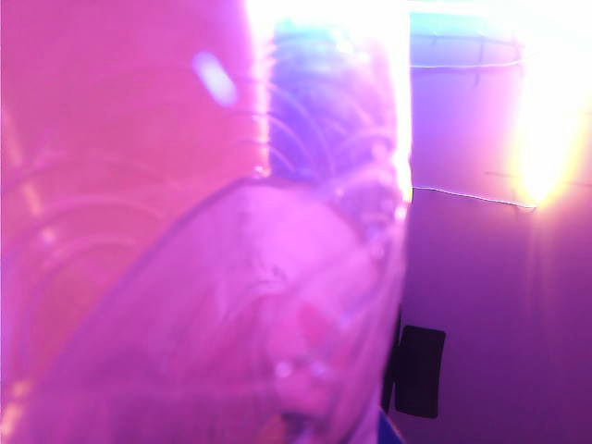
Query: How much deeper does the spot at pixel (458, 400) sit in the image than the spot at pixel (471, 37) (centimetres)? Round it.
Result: By about 24 cm.
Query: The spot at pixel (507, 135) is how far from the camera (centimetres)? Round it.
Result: 148 cm.
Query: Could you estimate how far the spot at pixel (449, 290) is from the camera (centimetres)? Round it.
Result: Estimated at 160 cm.
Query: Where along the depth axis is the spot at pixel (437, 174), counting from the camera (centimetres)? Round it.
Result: Looks like 156 cm.
